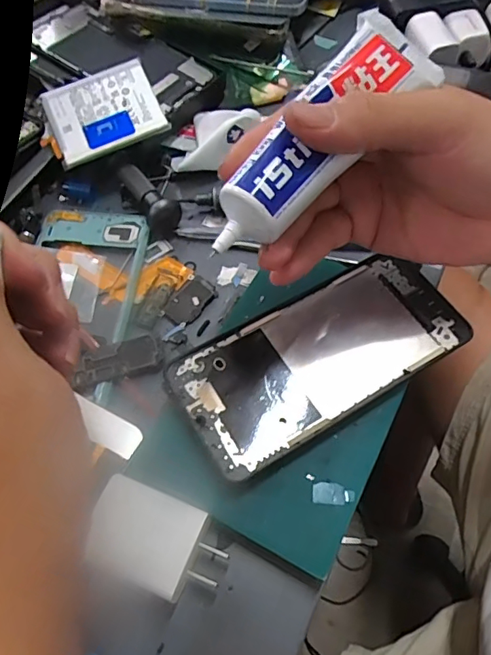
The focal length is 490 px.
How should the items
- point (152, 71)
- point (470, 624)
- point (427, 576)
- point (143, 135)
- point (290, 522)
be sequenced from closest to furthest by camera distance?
point (290, 522)
point (143, 135)
point (152, 71)
point (470, 624)
point (427, 576)

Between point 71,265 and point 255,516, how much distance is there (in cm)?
20.1

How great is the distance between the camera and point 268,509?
0.781 ft

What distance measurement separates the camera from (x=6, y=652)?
13.9 centimetres

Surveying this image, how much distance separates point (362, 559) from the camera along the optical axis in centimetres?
88.8

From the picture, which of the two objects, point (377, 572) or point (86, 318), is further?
point (377, 572)

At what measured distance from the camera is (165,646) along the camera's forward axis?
22.4cm

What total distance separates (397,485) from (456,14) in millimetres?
760

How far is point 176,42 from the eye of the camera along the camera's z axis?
40.5 centimetres

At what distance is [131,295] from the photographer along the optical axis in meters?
0.316

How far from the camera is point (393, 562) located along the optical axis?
879 millimetres

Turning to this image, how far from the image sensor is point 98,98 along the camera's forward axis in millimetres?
350

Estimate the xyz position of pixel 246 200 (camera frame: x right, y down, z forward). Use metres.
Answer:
(0.000, -0.049, 0.191)

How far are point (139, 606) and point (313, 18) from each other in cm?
49.7

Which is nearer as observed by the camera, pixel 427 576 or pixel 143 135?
pixel 143 135

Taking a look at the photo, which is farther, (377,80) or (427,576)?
(427,576)

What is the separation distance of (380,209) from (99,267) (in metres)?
0.183

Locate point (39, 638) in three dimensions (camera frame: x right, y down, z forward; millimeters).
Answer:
(-60, 91, 144)

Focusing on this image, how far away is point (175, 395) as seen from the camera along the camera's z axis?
25.5 centimetres

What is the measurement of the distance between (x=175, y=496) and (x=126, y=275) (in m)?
0.149

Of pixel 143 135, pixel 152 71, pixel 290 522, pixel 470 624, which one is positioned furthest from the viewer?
pixel 470 624

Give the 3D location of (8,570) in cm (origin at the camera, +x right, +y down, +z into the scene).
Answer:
(-6.6, 6.8, 13.9)

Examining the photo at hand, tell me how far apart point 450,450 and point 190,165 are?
0.419 m
